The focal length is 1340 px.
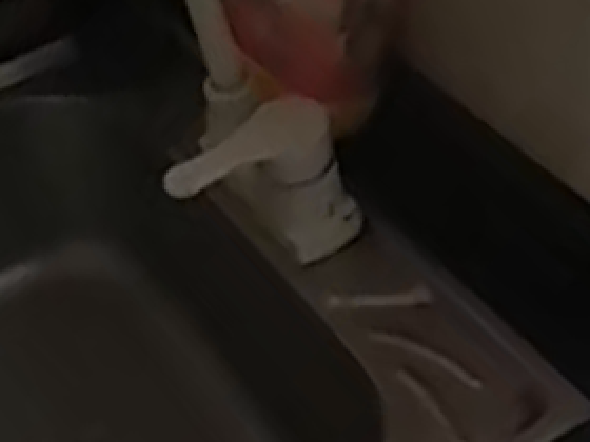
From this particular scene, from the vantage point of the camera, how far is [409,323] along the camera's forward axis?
31.47 inches

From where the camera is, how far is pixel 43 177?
1.055 m

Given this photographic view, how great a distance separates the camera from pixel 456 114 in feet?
2.741

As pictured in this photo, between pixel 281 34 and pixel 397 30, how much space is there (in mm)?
85

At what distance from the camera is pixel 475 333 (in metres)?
0.788

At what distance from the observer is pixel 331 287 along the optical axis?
830mm

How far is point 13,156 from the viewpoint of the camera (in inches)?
40.65

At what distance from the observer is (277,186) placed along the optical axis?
804 mm

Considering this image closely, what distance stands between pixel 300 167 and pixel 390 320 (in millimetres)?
107

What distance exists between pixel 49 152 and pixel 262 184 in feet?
0.995

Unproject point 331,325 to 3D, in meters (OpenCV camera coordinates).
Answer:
(0.022, 0.063, 0.820)

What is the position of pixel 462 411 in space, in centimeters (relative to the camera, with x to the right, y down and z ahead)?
(9.3, 10.6, 75.9)

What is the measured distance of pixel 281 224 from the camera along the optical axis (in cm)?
81.4

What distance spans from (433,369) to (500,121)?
157 millimetres

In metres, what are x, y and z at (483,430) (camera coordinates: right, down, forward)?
(0.103, 0.115, 0.748)

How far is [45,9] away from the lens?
0.983 meters

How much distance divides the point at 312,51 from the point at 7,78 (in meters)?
0.262

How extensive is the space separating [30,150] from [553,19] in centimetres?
44.8
